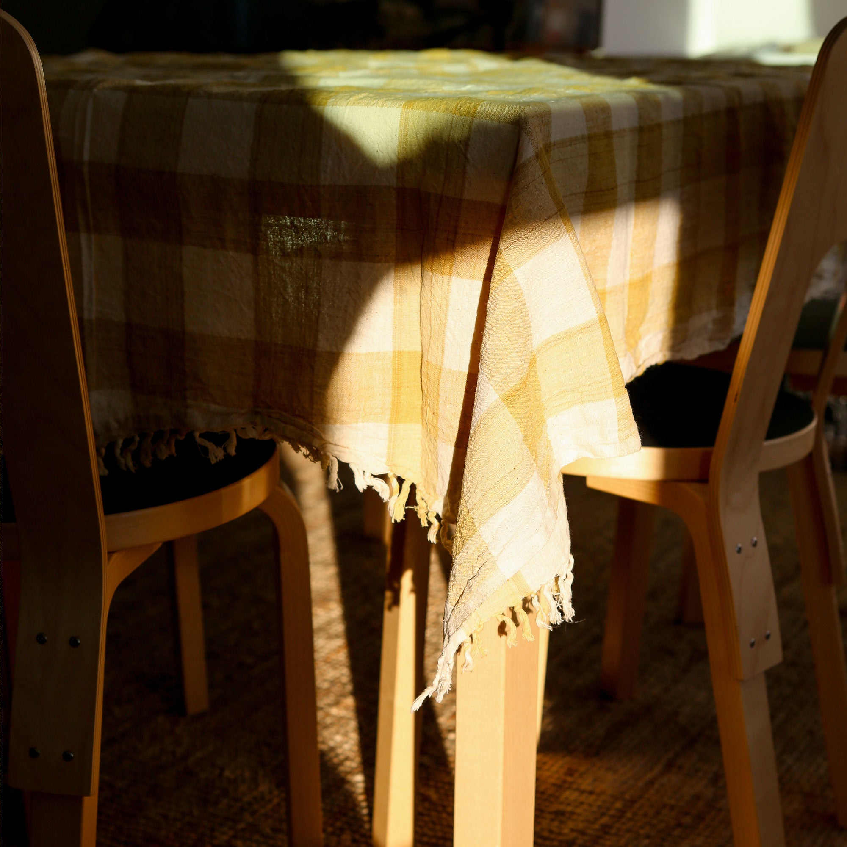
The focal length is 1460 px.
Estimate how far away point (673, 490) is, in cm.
199.1
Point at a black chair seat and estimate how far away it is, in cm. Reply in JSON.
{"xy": [698, 407], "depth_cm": 213.2}
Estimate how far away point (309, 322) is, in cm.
178.9
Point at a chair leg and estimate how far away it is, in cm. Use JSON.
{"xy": [626, 599], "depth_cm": 263.2}
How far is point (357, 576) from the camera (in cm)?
328.1
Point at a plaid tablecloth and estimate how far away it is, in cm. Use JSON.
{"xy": [412, 270], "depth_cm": 173.2}
